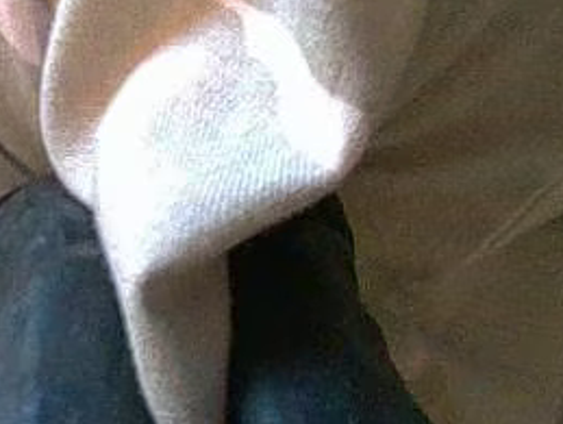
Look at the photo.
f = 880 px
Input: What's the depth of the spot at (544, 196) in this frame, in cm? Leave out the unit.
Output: 10.8
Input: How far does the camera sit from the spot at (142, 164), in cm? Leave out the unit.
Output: 6.2
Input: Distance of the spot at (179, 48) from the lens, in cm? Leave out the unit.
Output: 6.8
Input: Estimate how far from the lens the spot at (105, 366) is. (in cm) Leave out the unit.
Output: 5.6
